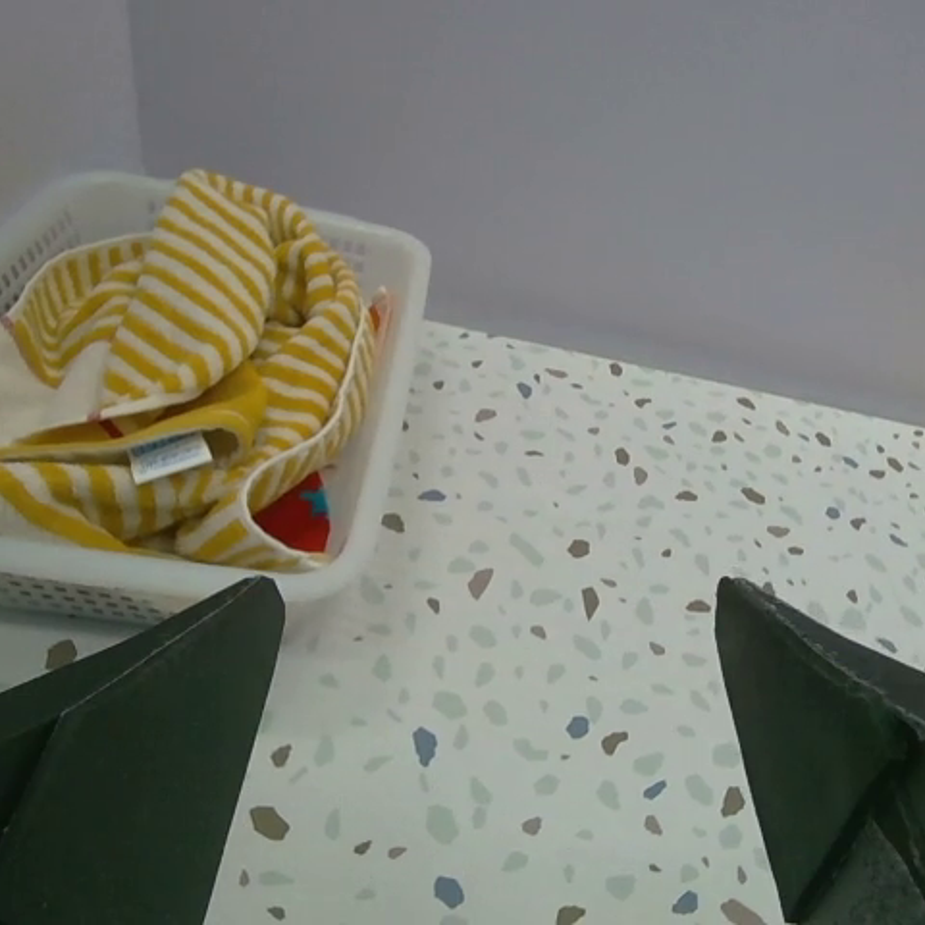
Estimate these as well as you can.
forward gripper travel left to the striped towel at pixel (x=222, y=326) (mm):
250
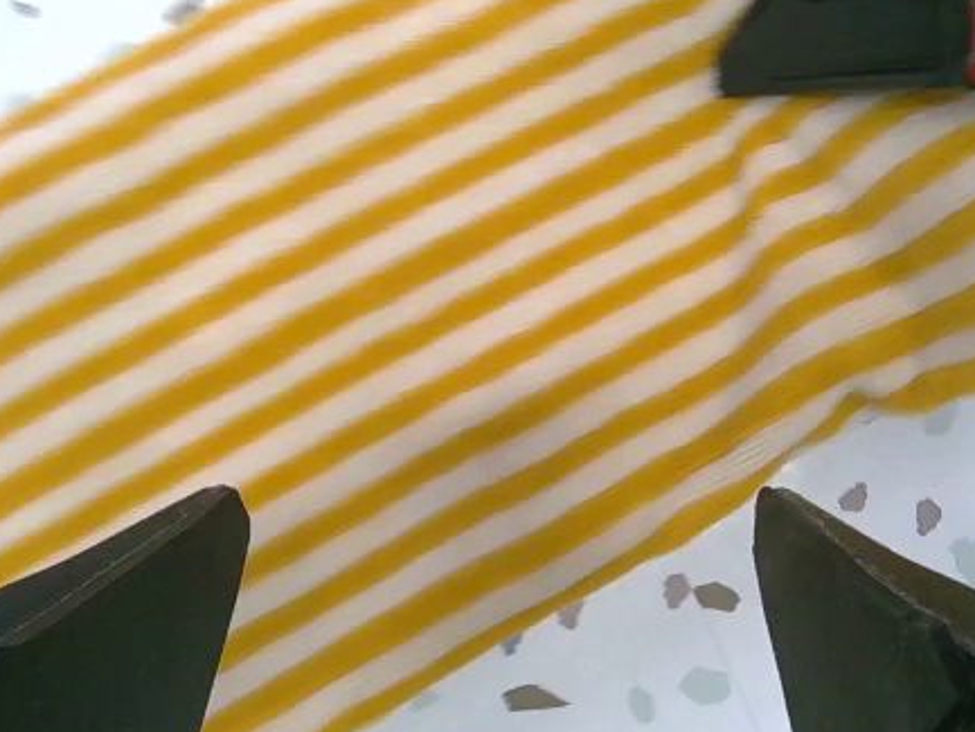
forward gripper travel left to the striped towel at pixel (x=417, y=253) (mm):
109
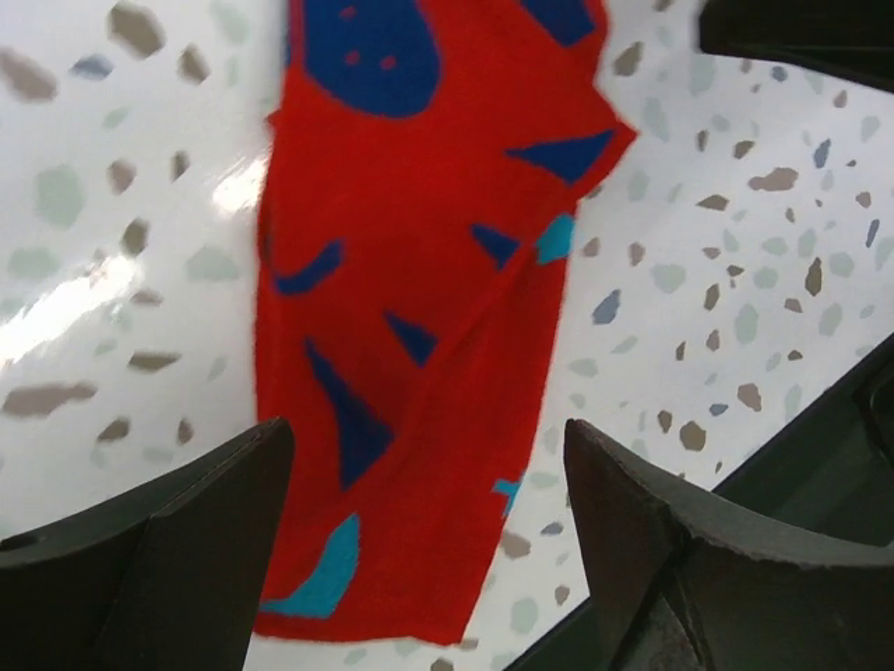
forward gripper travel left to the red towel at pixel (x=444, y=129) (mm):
116
